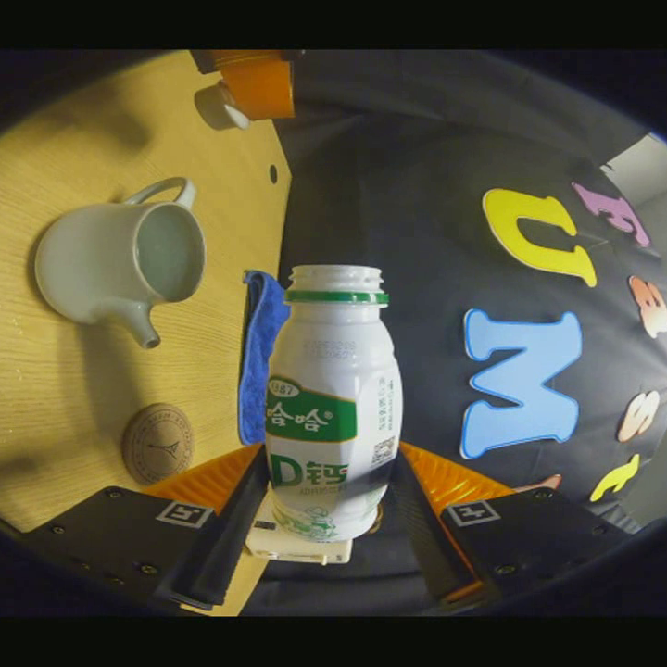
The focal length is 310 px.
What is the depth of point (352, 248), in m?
0.550
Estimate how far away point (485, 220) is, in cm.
51.8
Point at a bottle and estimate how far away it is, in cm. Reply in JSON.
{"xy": [332, 408], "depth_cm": 10.2}
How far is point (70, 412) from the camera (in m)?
0.118
